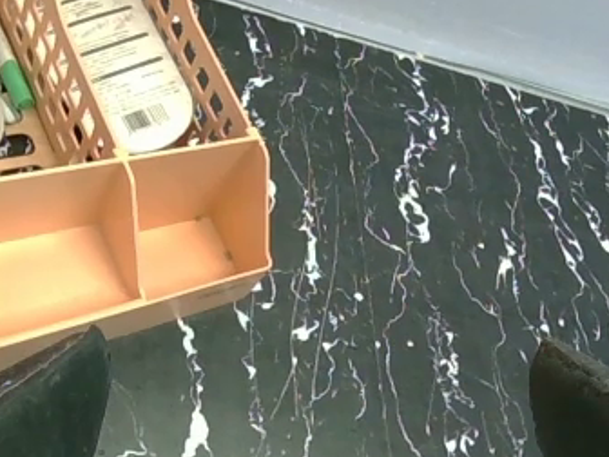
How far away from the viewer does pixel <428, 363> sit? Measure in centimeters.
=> It's roughly 49.2 cm from the lens.
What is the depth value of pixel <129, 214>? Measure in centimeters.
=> It's about 36.9 cm away.
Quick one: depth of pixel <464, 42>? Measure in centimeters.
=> Estimated at 68.8 cm.
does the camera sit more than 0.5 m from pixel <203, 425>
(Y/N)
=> N
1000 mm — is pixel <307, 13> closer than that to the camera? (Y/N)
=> Y
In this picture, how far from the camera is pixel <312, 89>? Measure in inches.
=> The camera is 22.9 in from pixel <312, 89>.
